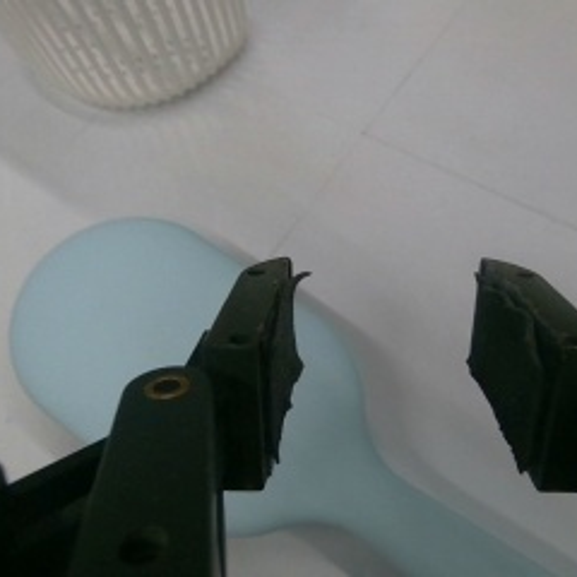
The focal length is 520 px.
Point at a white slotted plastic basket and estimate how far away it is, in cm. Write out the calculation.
Pixel: (121, 54)
Edges: (20, 54), (234, 54)
Size in the image = 234 − 20 = 214 px
Real size ≈ 9.5 cm
Depth = focal length × real size ÷ size in the image = 520 × 9.5 ÷ 214 = 23.1 cm
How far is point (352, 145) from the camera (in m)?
0.23
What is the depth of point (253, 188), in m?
0.23
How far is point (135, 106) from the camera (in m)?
0.24
